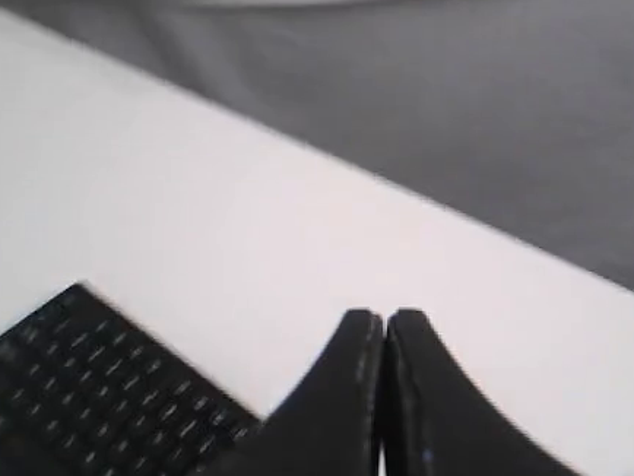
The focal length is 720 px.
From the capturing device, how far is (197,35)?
132.3cm

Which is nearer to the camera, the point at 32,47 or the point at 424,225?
the point at 424,225

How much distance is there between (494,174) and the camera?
1.18 m

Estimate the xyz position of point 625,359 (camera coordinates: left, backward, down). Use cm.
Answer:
(-25.7, -59.0, 10.1)

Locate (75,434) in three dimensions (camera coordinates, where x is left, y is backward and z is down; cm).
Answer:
(16.3, -51.6, 13.3)

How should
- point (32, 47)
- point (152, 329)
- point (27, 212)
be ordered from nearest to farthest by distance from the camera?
1. point (152, 329)
2. point (27, 212)
3. point (32, 47)

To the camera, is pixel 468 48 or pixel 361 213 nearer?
pixel 361 213

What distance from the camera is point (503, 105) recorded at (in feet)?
3.56

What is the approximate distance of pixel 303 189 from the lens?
0.72m

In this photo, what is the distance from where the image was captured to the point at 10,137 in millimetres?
769

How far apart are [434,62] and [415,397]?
1.07m

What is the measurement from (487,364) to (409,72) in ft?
2.18

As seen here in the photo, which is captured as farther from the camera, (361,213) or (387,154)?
(387,154)

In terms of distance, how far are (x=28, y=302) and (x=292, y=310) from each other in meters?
0.21

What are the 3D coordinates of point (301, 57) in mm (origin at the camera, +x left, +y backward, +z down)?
(27, -1234, -312)

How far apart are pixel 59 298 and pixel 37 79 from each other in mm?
354

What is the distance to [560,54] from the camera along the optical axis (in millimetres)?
988

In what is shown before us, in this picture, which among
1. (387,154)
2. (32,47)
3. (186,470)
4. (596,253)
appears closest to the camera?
(186,470)

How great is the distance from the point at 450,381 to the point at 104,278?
0.58 meters

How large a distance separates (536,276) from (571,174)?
506 mm

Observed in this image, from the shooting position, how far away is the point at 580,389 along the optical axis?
0.57 meters

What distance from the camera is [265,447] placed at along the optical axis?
76 mm

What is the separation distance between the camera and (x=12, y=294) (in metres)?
0.62
